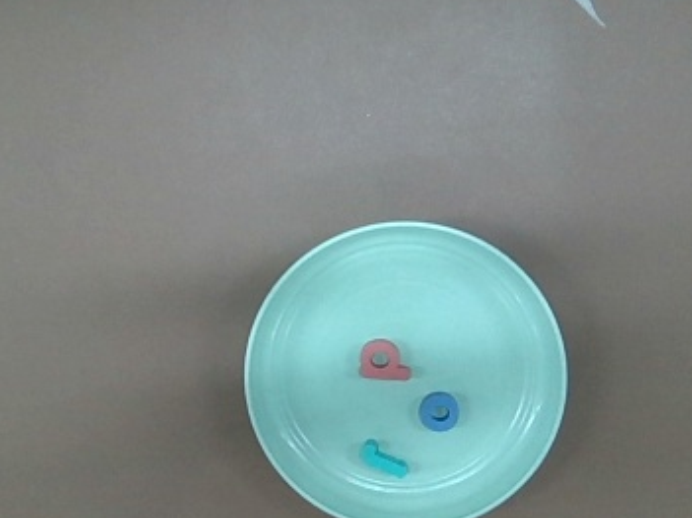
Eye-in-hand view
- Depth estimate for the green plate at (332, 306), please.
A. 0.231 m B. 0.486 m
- B. 0.486 m
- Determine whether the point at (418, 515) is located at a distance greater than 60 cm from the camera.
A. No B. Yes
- A. No
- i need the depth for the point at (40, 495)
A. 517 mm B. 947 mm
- A. 517 mm
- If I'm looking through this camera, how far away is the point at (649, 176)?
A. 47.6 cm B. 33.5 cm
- A. 47.6 cm
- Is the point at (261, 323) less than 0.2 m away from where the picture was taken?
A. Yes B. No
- B. No
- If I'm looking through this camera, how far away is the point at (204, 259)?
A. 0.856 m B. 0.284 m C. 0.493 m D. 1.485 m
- C. 0.493 m
